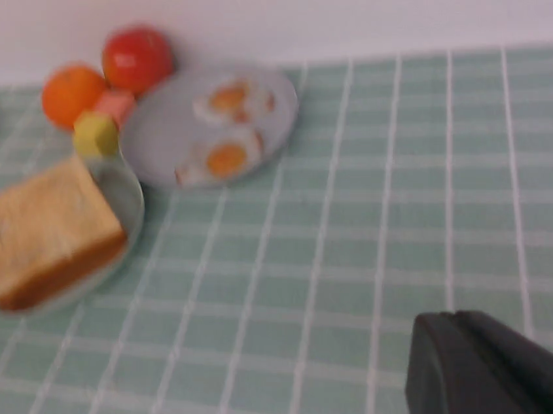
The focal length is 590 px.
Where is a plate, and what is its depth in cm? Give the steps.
Position in the image: (207, 127)
Edges: (120, 138), (295, 117)
Span in pixels = sqrt((295 - 120)^2 + (138 - 117)^2) = 176 px
Actual span: about 18.0 cm
Distance from the camera = focal length * actual span / span in pixels = 590 * 18.0 / 176 = 60.3 cm
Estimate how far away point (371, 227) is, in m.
0.479
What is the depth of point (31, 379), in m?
0.470
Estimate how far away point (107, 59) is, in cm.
64.9
